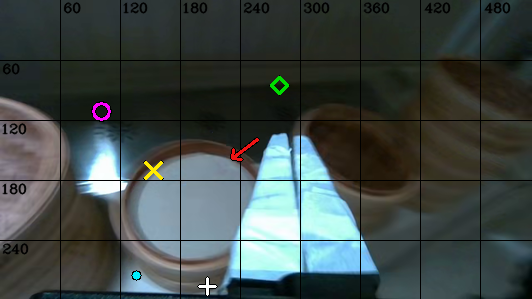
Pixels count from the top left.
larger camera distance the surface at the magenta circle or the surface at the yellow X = surface at the magenta circle
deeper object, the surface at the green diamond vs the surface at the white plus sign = surface at the green diamond
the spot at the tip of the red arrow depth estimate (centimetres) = 55
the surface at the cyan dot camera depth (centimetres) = 51
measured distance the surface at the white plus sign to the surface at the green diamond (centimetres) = 65
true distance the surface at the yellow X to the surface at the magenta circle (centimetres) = 37
